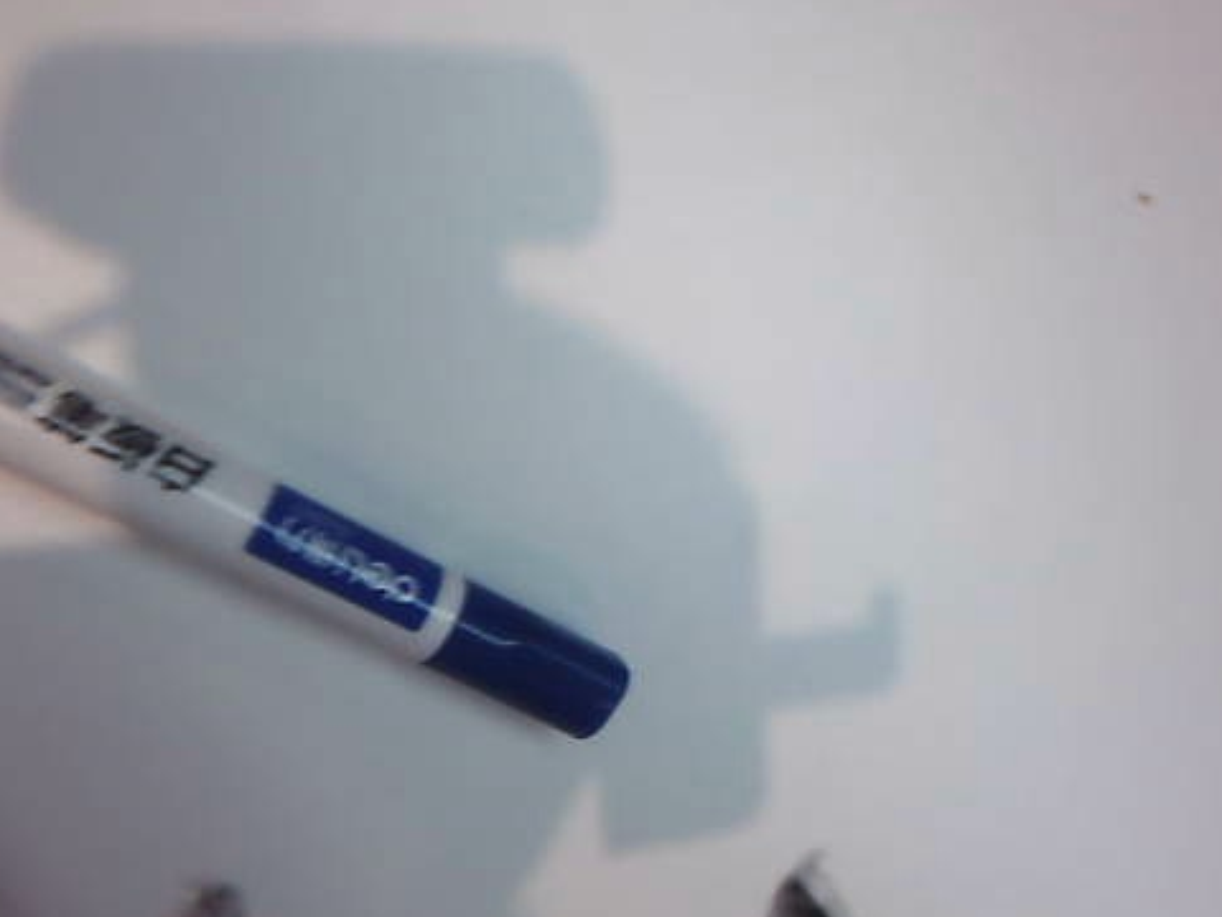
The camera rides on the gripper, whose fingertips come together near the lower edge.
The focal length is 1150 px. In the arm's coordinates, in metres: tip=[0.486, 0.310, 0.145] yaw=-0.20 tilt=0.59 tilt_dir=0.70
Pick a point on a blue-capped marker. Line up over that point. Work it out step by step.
Blue-capped marker: at (230, 497)
Where the gripper would land: (359, 640)
Offset right in the picture ≈ -0.018 m
Offset up in the picture ≈ 0.022 m
Picture right, in the arm's axes = (cos(yaw), sin(yaw)) = (cos(-0.20), sin(-0.20)) = (0.980, -0.199)
Picture up, in the arm's axes = (-sin(yaw), cos(yaw)) = (0.199, 0.980)
Move = offset right × picture right + offset up × picture up = -0.018 × (0.980, -0.199) + 0.022 × (0.199, 0.980) = (-0.013, 0.025) m
Goal = tip + move = (0.486, 0.310) + (-0.013, 0.025) = (0.473, 0.335) m
Distance to move = √((-0.013)² + 0.025²) = 0.028 m
Lined up before the move (within 0.02 m)? 0.028 ≥ 0.02, so no
